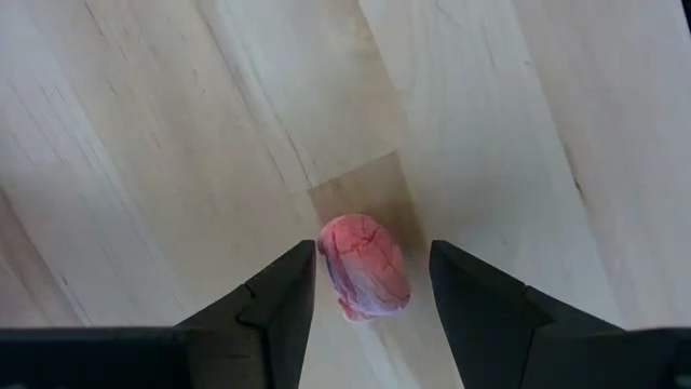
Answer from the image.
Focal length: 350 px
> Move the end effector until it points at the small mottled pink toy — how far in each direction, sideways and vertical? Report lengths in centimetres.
left by 0.7, up by 1.0
